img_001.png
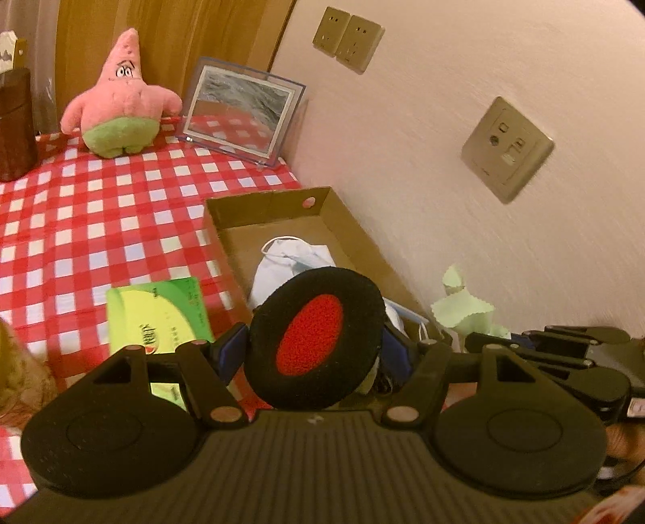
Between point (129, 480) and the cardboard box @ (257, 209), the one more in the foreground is point (129, 480).
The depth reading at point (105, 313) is 286 mm.
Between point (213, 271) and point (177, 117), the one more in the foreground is point (213, 271).
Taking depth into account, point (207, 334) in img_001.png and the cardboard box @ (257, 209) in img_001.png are 236 mm apart.
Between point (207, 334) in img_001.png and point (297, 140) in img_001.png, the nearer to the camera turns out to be point (207, 334) in img_001.png.
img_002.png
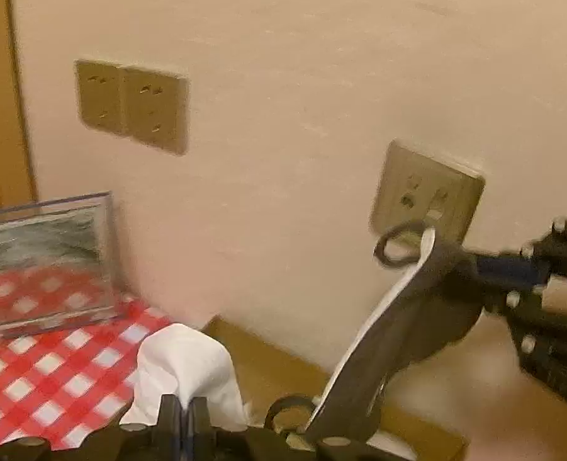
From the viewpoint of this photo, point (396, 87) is 350 mm away.
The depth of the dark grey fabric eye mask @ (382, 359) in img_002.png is 251 mm.
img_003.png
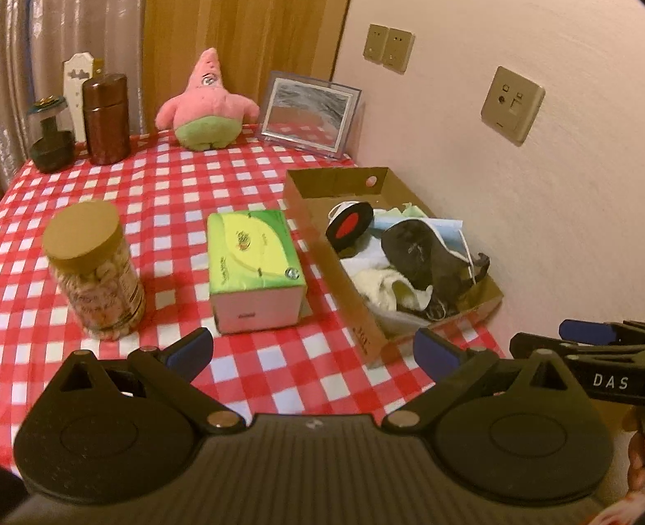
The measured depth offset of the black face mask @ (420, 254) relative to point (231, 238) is 51 mm.
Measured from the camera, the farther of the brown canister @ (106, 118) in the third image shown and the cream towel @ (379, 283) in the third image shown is the brown canister.
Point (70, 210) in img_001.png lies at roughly 345 mm from the camera.
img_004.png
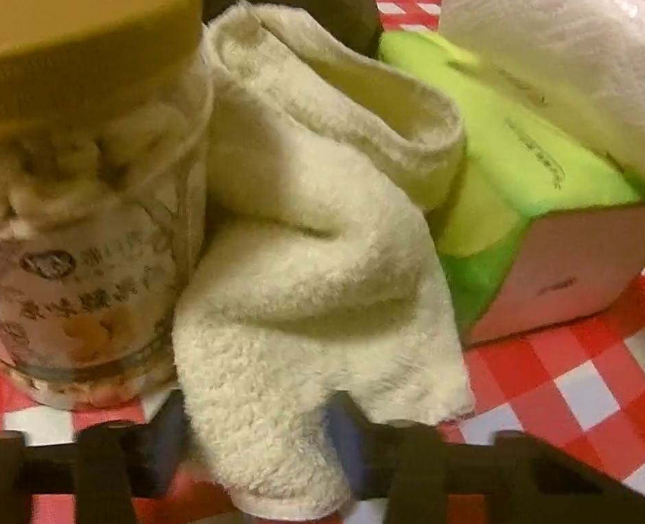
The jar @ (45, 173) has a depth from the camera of 98 mm.
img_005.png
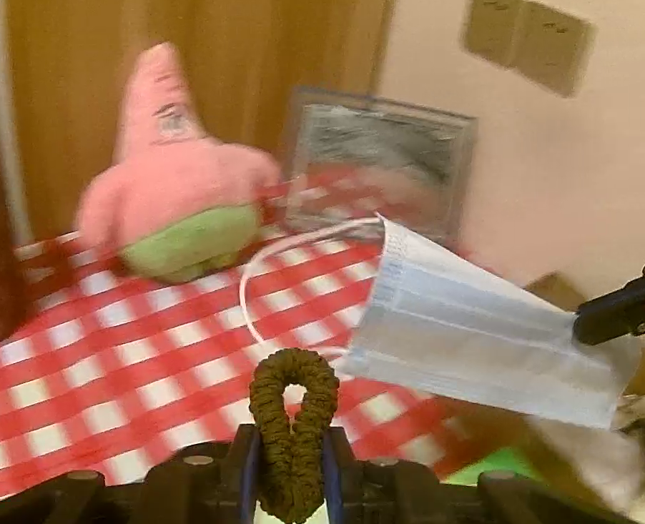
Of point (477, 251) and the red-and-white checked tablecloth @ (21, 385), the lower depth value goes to the red-and-white checked tablecloth @ (21, 385).
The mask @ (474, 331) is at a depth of 236 mm.
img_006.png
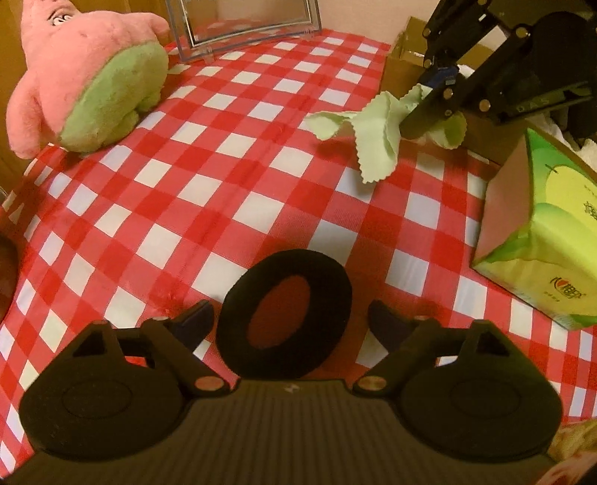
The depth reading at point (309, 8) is 310 mm.
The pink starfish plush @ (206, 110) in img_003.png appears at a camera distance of 548 mm.
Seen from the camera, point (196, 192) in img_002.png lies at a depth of 506 mm.
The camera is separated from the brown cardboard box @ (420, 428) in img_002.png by 463 mm.
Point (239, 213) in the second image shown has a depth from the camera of 490 mm.
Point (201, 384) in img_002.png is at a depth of 131 mm.
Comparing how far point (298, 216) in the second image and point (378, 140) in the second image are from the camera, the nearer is point (378, 140) in the second image.
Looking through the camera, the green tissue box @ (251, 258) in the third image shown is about 308 mm away.
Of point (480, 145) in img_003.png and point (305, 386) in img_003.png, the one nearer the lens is point (305, 386) in img_003.png.
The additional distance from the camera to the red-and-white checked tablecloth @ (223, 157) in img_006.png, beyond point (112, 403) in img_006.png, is 174 mm.
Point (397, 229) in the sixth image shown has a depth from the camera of 186 mm.
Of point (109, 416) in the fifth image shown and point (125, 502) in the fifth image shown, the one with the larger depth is point (109, 416) in the fifth image shown.
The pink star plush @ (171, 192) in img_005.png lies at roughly 489 mm from the camera.
